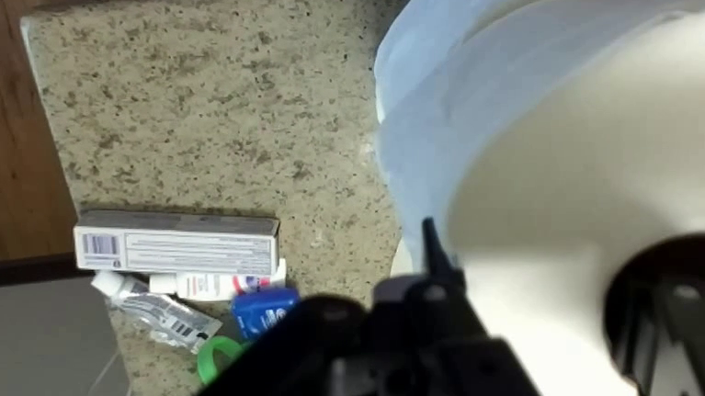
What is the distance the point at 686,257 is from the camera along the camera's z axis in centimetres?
14.2

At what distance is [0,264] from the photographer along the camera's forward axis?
1558 millimetres

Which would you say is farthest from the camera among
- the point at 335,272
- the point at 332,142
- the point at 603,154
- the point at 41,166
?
the point at 41,166

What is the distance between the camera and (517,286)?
145 mm

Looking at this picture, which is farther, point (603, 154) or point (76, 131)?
point (76, 131)

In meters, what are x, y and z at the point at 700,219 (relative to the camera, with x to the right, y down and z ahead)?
(0.073, 0.004, 0.137)

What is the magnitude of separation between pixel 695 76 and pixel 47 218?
1.575 m

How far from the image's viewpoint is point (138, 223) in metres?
0.503

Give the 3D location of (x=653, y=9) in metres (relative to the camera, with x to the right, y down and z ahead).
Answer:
(0.061, -0.039, 0.134)

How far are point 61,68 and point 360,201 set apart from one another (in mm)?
231

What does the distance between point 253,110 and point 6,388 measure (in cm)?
85.3

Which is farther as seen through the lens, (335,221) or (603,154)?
(335,221)

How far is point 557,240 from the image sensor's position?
141 mm

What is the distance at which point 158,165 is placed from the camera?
1.669 feet

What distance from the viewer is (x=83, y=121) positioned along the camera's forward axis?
1.636ft

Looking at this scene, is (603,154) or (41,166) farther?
(41,166)

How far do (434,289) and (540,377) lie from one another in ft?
0.145

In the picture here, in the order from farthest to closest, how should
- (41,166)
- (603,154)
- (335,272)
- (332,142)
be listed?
(41,166) > (335,272) > (332,142) > (603,154)

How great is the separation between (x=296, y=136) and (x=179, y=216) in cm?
10.8

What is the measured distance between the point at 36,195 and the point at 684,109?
1562mm

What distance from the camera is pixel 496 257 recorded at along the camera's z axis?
14.4cm

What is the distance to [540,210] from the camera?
139 mm

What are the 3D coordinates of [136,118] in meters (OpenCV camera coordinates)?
(-0.155, -0.057, 0.495)
